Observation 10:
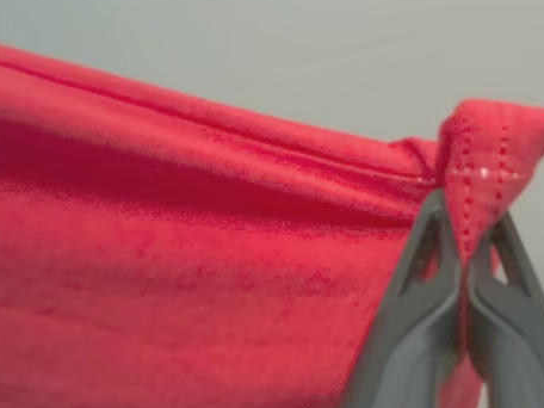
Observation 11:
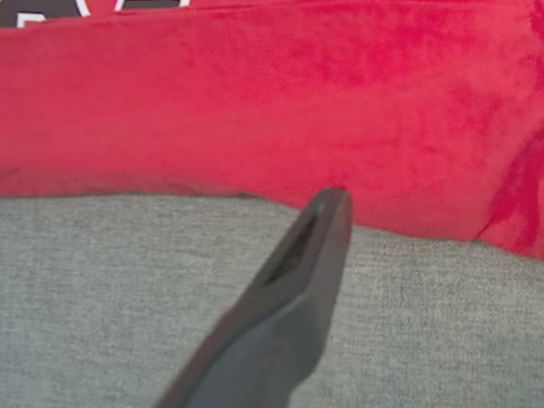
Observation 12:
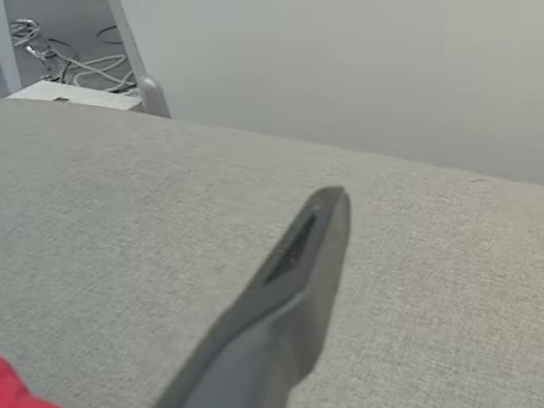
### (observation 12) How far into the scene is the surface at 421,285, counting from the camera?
0.364 meters

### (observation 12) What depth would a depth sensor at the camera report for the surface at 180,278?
0.414 meters

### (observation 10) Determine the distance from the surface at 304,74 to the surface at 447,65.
0.158 meters

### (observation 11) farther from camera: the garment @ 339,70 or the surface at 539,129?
the garment @ 339,70

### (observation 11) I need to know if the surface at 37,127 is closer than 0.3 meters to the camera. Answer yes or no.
yes

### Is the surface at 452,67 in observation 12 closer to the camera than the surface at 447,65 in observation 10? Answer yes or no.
no

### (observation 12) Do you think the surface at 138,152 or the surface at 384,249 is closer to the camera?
the surface at 384,249

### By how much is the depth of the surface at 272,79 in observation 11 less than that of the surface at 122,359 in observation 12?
0.186 meters

